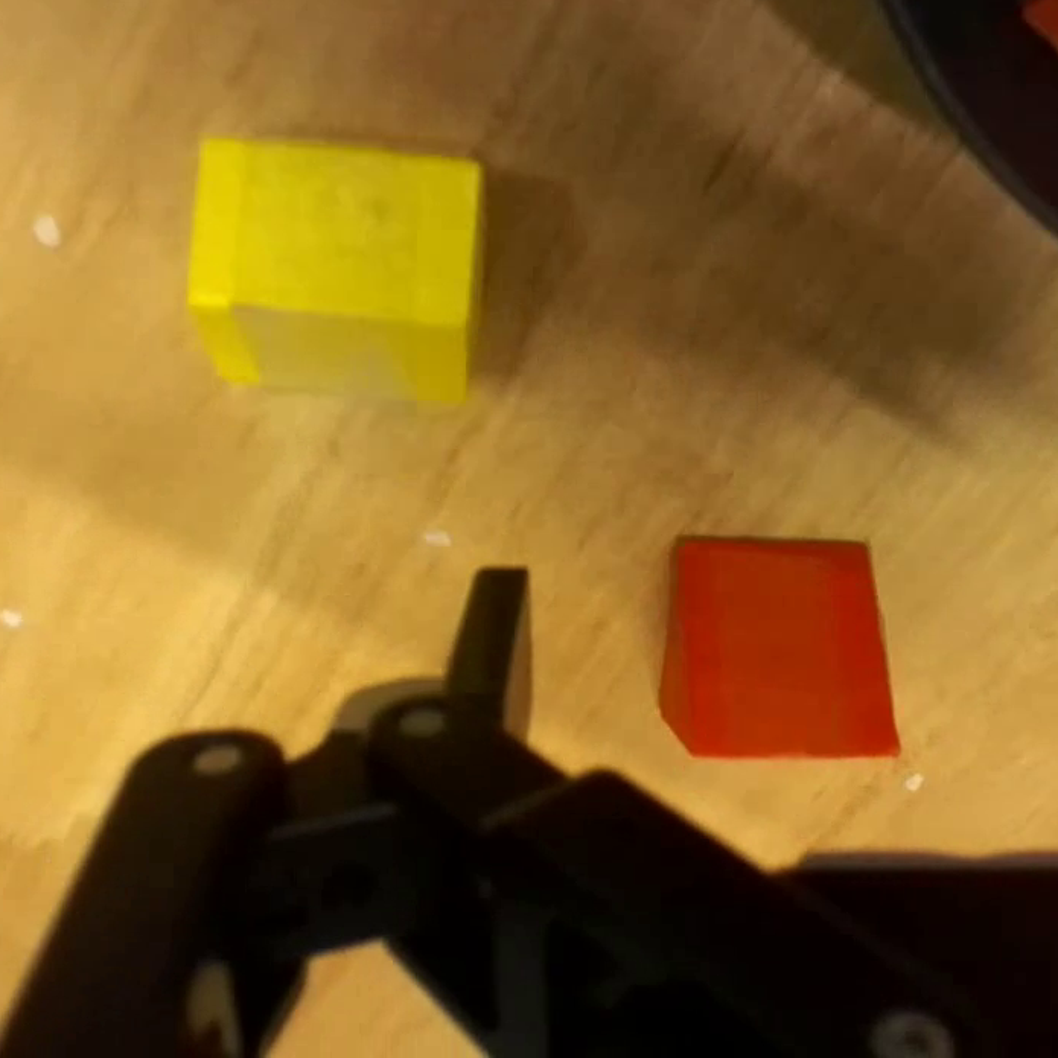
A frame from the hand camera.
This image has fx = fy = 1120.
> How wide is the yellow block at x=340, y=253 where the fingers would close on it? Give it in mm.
Best guess: 41 mm.
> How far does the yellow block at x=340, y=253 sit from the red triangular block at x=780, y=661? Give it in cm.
10.9 cm
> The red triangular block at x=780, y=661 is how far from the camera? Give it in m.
Roughly 0.213 m.
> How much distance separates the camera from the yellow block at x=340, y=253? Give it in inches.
6.4 in.
